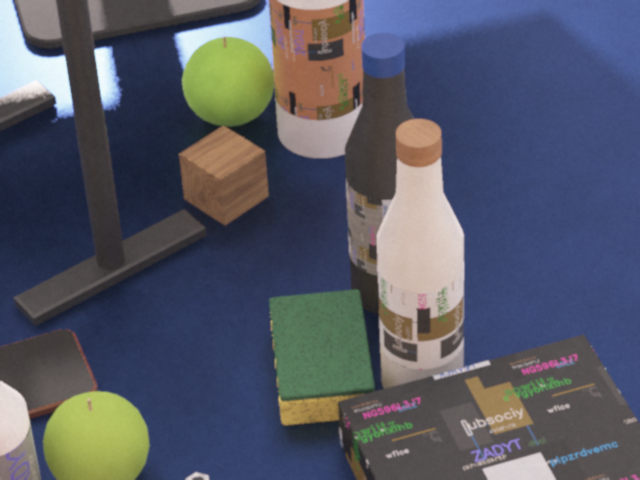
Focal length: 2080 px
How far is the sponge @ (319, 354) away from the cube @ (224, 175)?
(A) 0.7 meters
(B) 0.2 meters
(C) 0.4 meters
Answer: (B)
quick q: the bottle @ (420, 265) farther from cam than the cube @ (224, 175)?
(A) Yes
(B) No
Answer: (B)
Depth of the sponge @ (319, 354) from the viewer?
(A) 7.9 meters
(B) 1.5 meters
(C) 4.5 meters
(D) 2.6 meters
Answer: (B)
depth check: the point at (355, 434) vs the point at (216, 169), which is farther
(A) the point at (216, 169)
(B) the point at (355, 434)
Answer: (A)
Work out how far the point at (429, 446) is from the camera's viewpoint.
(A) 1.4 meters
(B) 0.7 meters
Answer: (A)
